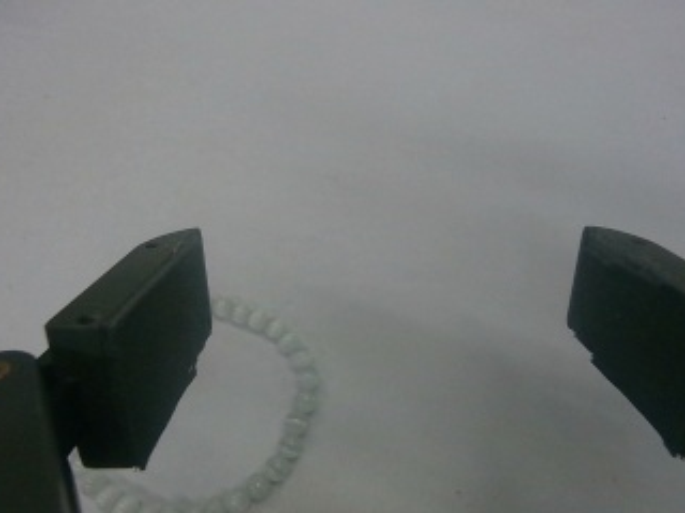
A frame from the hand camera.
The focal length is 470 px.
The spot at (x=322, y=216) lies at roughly 15.2 centimeters from the camera.
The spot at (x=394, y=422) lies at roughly 12.4 centimeters from the camera.
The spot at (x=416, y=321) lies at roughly 13.5 centimeters from the camera.
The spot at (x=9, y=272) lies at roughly 15.3 centimeters from the camera.
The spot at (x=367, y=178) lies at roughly 15.7 centimeters from the camera.
